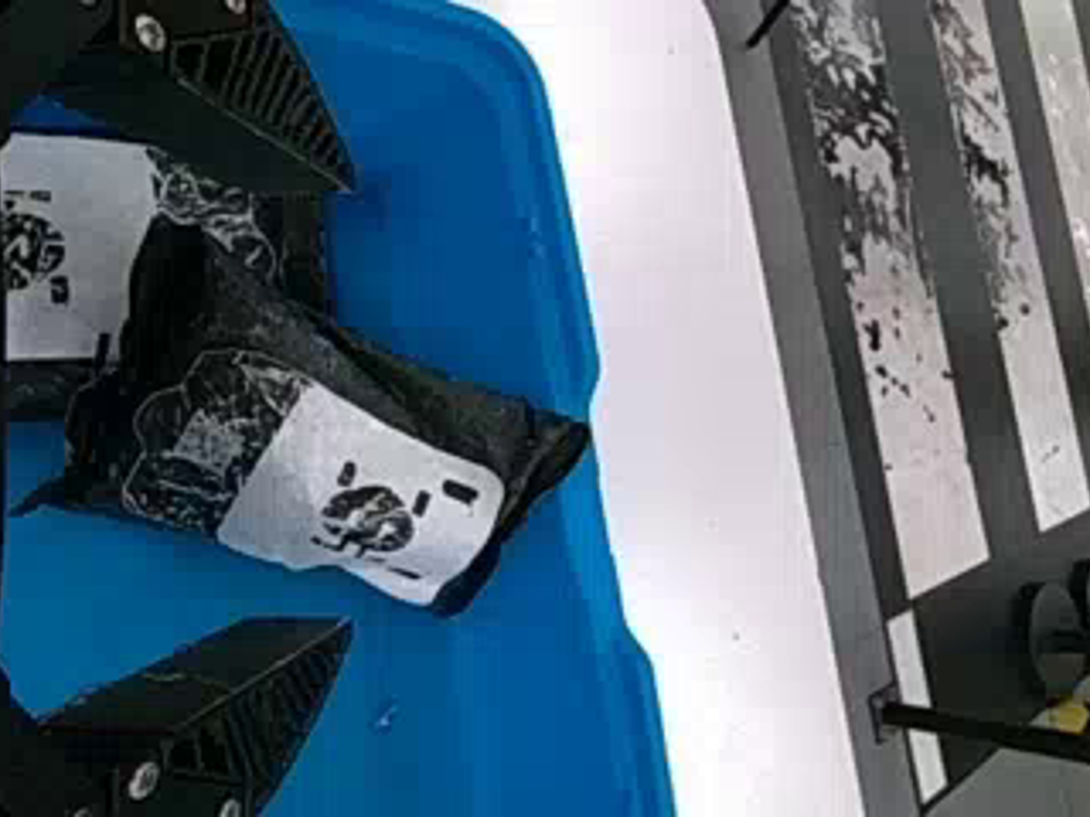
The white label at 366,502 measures 4.1 cm across.
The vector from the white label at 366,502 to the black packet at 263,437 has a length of 3.1 cm.
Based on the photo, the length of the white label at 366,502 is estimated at 6.4 cm.
